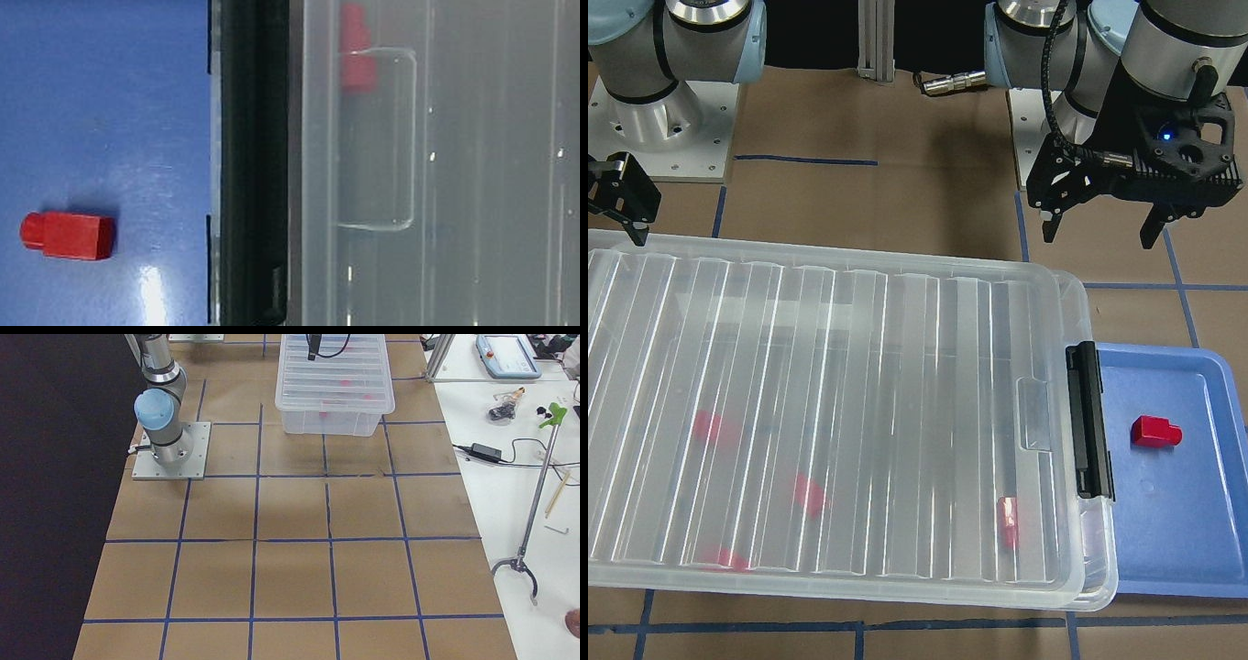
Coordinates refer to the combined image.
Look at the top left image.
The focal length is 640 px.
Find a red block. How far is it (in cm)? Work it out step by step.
Pixel: (67, 234)
Edges: (19, 230), (113, 240)
Span in the image = √((113 − 19)² + (240 − 230)²) = 95 px
Actual span ≈ 6.4 cm
Distance from the camera = focal length × actual span / span in the image = 640 × 6.4 / 95 = 43.1 cm
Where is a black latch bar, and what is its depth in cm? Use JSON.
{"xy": [252, 143], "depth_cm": 30.5}
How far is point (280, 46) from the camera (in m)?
0.309
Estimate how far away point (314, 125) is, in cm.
31.2
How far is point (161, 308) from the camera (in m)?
0.478
